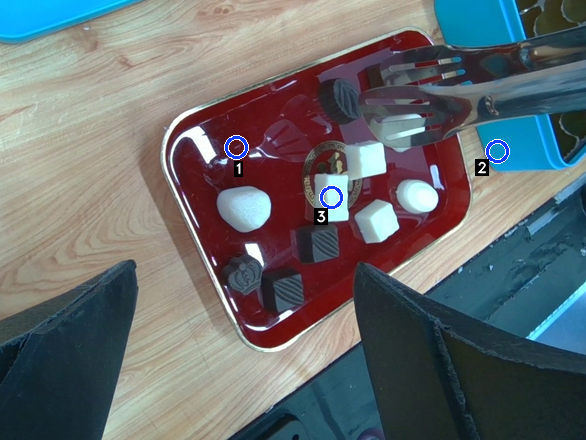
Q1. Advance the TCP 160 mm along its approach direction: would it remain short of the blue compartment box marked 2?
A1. yes

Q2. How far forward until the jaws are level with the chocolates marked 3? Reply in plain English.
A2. Around 115 mm forward.

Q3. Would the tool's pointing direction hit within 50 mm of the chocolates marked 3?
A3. no

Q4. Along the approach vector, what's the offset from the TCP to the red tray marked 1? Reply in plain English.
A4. Roughly 127 mm ahead of the tips.

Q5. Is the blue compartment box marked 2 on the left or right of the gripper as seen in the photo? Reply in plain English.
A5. Looks like right.

